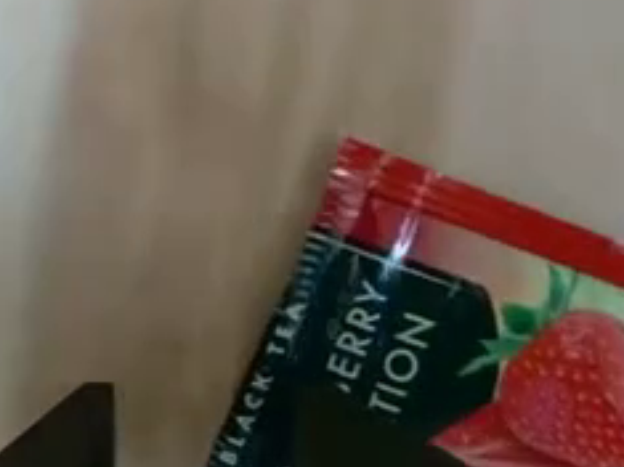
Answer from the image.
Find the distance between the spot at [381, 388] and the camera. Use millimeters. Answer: about 114mm
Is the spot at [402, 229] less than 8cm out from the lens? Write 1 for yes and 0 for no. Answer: 0
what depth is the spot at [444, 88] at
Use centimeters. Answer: about 11.2cm
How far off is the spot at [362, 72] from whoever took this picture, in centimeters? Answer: about 10.9cm
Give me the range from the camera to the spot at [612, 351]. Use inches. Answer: about 4.7in
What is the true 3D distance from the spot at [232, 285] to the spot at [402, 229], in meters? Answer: about 0.022m
